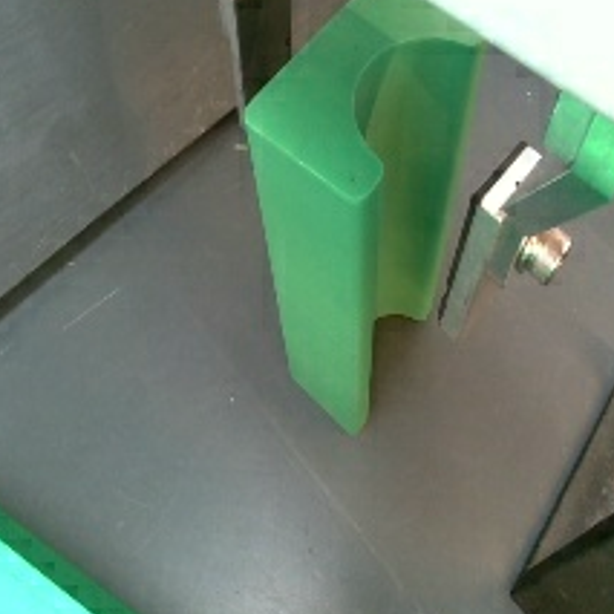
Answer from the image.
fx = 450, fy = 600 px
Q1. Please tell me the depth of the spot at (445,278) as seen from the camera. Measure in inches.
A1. 7.9 in from the camera.

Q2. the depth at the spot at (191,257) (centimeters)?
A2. Around 21.7 cm.

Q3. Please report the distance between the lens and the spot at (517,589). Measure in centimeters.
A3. The spot at (517,589) sits about 14.4 cm away.

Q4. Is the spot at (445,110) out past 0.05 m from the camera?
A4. yes

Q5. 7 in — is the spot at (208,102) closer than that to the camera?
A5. no

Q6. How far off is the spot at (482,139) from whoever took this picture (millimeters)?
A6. Maybe 234 mm.

